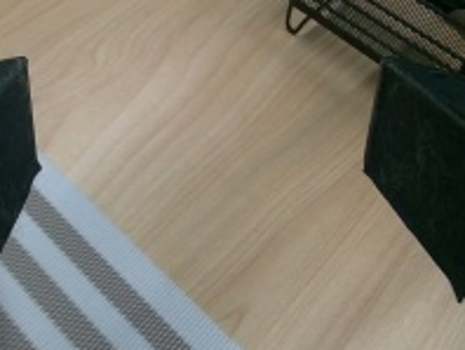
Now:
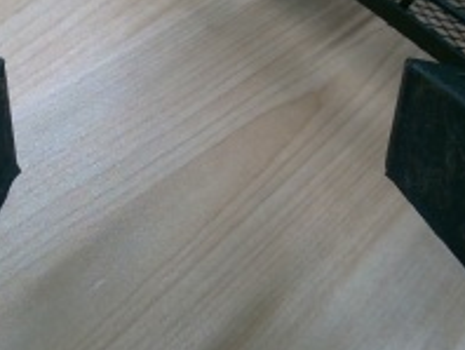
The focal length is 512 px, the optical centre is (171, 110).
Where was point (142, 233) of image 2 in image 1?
[332, 208]
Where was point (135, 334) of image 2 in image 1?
[341, 252]
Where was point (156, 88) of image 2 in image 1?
[318, 137]
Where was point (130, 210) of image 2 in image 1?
[323, 198]
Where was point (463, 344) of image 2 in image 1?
out of view
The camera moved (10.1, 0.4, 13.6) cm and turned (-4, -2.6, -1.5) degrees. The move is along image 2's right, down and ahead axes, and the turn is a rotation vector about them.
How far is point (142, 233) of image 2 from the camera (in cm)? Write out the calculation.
Match in image 1: (332, 208)
Lens distortion: small
Corrected for the turn = (332, 208) rotated by (4, 2.6, 1.5) degrees = (354, 177)
Shift in x = 354 - 142 = 212 px
Pixels from centre = 354 - 171 = 183 px
Depth = (focal length × move right - pixels from centre × move ahead) / shift = (512 × 10.1 - 183 × 13.6) / 212 = (5171.2 - 2488.8) / 212 = 2682.4 / 212 = 12.7 cm
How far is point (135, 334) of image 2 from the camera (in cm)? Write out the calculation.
Match in image 1: (341, 252)
Lens distortion: small
Corrected for the turn = (341, 252) rotated by (4, 2.6, 1.5) degrees = (361, 221)
Shift in x = 361 - 135 = 226 px
Pixels from centre = 361 - 171 = 190 px
Depth = (focal length × move right - pixels from centre × move ahead) / shift = (512 × 10.1 - 190 × 13.6) / 226 = (5171.2 - 2584) / 226 = 2587.2 / 226 = 11.4 cm
